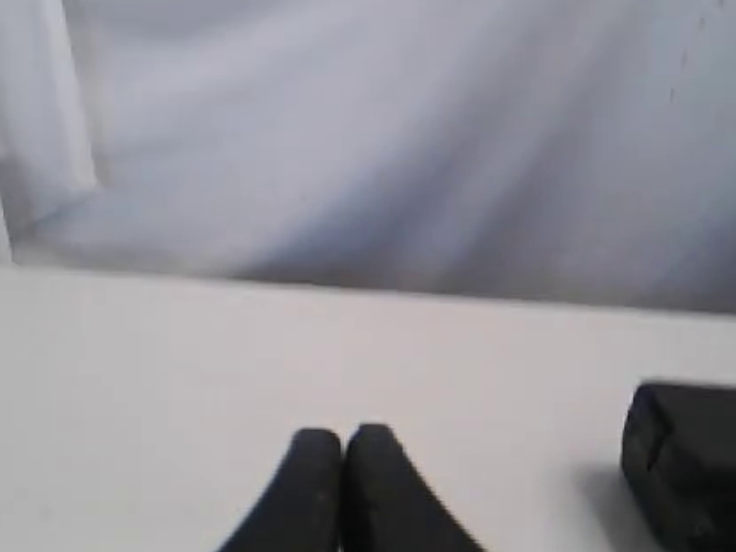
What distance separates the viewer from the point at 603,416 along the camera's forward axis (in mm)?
565

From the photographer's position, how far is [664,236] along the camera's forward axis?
0.906 metres

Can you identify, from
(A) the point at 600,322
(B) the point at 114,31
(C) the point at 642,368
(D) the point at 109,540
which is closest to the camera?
(D) the point at 109,540

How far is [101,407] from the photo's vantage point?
0.535m

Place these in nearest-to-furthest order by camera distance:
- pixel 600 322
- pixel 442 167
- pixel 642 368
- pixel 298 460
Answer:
1. pixel 298 460
2. pixel 642 368
3. pixel 600 322
4. pixel 442 167

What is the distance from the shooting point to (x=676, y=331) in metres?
0.692

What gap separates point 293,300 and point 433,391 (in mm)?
165

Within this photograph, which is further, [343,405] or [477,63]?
[477,63]

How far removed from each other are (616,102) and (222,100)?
0.378 meters

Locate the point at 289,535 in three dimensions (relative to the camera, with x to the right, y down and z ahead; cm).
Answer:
(-0.8, 2.5, 8.5)

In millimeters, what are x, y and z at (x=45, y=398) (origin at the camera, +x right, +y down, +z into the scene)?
(-201, 76, 539)

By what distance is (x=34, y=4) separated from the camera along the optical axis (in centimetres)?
77.0

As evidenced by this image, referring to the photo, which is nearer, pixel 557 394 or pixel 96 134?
pixel 557 394

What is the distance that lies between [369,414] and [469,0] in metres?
0.434

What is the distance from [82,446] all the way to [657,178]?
62.5cm

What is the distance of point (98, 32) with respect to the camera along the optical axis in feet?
2.655

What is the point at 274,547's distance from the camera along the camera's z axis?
0.271 feet

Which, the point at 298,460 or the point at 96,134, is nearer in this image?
the point at 298,460

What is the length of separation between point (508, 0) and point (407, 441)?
0.457 meters

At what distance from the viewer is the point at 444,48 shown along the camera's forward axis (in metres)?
0.822

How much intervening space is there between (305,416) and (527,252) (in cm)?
43.6

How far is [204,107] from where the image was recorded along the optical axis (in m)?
0.840

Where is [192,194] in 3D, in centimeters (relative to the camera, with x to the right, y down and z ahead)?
(-17.6, -8.2, 87.0)
